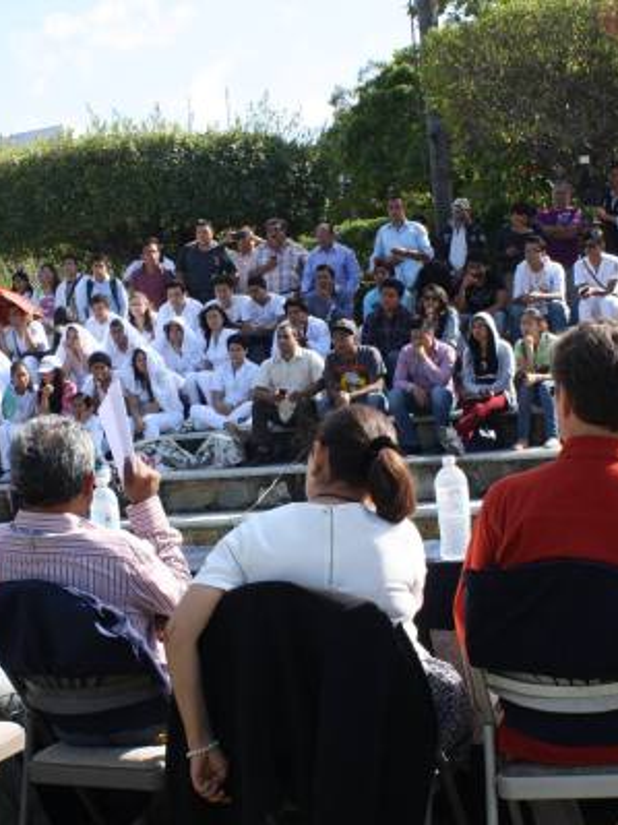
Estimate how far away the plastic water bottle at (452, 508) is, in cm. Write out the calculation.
Edges: (449, 454), (457, 560)
Physical span ≈ 32.5 cm
Span in the image = √((457 − 449)² + (560 − 454)²) = 106 px
Focal length ≈ 1300 px
Depth = focal length × physical span ÷ span in the image = 1300 × 32.5 ÷ 106 = 398.6 cm
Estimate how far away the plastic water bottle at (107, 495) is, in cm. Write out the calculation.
Edges: (106, 462), (106, 527)
Physical span ≈ 24.7 cm
Span in the image = 527 − 462 = 65 px
Depth = focal length × physical span ÷ span in the image = 1300 × 24.7 ÷ 65 = 494.0 cm
